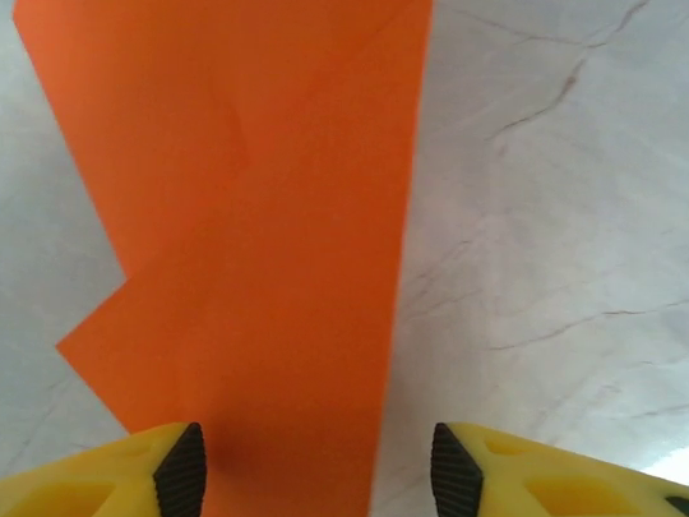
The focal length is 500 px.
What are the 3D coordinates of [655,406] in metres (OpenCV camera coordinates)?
(0.071, 0.034, 0.118)

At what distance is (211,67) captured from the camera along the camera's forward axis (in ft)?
0.453

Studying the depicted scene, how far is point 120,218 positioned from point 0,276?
0.043m

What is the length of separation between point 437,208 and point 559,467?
7.1cm

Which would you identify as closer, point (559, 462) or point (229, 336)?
point (559, 462)

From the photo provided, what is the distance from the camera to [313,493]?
0.123 metres

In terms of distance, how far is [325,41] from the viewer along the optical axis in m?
0.135

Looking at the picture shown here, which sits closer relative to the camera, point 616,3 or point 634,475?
point 634,475

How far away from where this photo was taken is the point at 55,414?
13.8 centimetres

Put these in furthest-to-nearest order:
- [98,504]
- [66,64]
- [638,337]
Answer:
[66,64]
[638,337]
[98,504]

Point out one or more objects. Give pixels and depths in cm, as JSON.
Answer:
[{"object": "orange sheet", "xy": [269, 207], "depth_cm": 13.2}]

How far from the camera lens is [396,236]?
0.128 m

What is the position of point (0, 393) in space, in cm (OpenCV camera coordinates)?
(-10.2, 4.0, 14.1)

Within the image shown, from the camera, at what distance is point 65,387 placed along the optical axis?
13.8 centimetres

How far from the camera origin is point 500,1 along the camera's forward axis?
0.131m

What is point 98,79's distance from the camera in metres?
0.143
